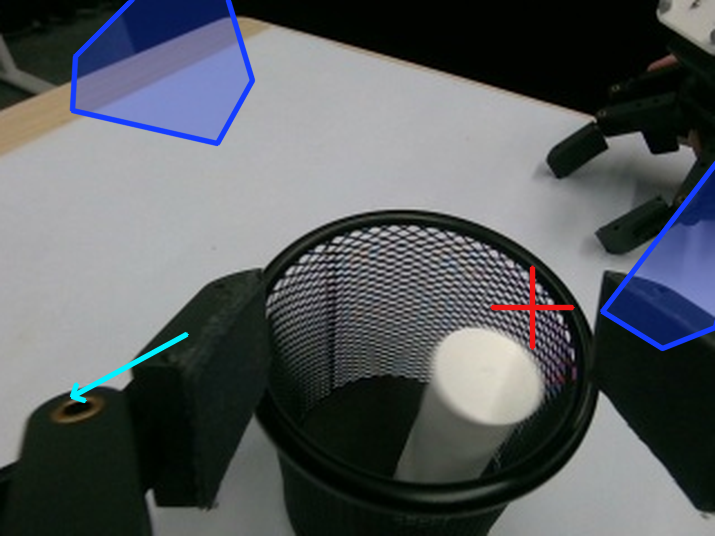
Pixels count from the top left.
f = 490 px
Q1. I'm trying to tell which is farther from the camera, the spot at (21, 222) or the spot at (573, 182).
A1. The spot at (573, 182) is deeper.

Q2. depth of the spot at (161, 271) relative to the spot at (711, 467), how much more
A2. Close to 199 mm.

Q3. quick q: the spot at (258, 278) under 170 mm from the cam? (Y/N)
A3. Y

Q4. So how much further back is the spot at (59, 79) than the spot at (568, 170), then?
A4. 1470 mm, approximately.

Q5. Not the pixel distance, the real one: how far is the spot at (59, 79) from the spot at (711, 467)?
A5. Close to 2184 mm.

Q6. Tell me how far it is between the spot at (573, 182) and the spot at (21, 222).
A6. Just about 351 mm.

